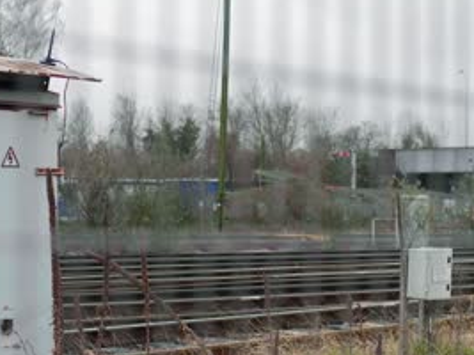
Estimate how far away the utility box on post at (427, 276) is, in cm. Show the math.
Edge pixels: (429, 246), (429, 300)
Real size ≈ 34.5 cm
Size in pixels = 300 − 246 = 54 px
Focal length ≈ 960 px
Distance = focal length × real size ÷ size in pixels = 960 × 34.5 ÷ 54 = 613.3 cm
